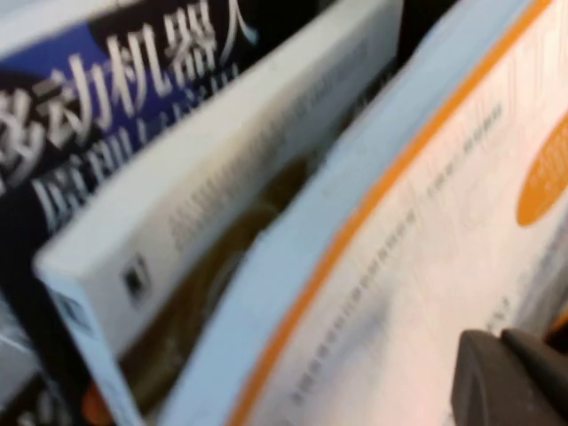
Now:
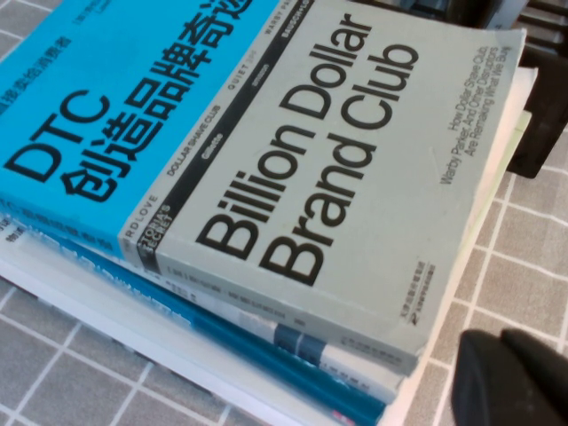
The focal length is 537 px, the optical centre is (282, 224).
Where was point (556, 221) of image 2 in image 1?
out of view
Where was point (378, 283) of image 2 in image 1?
out of view
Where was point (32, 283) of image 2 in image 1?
out of view
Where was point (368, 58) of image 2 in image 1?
out of view
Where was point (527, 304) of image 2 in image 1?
out of view
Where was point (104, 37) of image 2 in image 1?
out of view
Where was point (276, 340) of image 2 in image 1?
out of view
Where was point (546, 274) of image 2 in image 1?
out of view
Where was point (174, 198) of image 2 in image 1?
out of view
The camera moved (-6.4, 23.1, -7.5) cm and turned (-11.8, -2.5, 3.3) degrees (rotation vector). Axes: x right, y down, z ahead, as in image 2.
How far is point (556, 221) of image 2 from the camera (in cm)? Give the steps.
Match in image 1: out of view, so can't triangulate
Estimated depth ~ 33.1 cm
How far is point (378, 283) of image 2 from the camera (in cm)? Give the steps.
Match in image 1: out of view, so can't triangulate
Estimated depth ~ 19.5 cm
